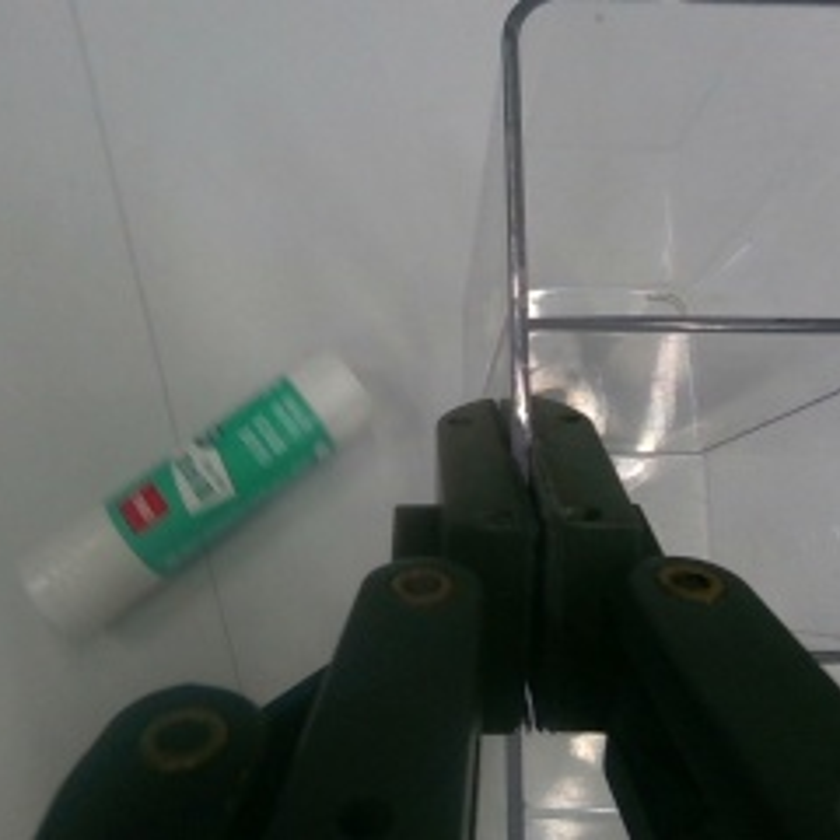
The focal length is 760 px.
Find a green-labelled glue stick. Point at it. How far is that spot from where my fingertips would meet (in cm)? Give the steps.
Where the fingertips would meet: pixel (499, 463), depth ~ 11.2 cm
Green-labelled glue stick: pixel (103, 565), depth ~ 18.6 cm
Forward = object depth - fingertip depth = 18.6 - 11.2 = 7.4 cm
Right of the fingertips ~ -9.1 cm
Down from the fingertips ~ 2.9 cm
Straight-line distance = sqrt(forward**2 + right**2 + down**2) = sqrt(7.4**2 + (-9.1)**2 + 2.9**2) = 12.1 cm
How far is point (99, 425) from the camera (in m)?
0.218
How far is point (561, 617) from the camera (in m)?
0.077
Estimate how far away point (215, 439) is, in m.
0.195
